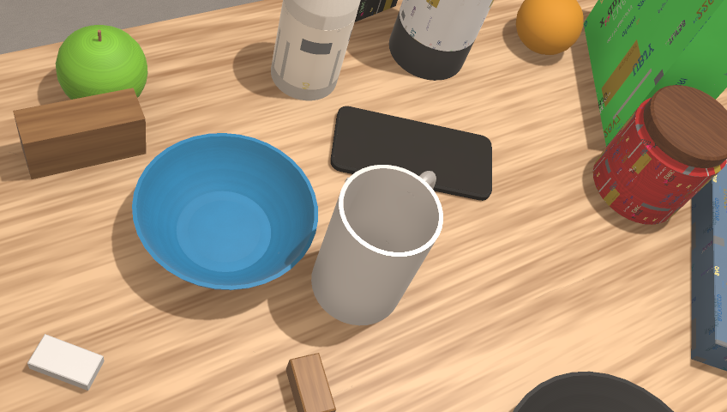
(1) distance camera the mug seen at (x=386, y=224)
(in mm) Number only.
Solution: 581
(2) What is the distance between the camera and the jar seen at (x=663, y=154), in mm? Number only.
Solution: 624
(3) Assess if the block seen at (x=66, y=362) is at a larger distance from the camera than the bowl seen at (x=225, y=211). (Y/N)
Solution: N
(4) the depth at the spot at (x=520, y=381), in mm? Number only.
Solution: 583
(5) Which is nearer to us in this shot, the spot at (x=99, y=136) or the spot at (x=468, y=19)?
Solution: spot at (x=99, y=136)
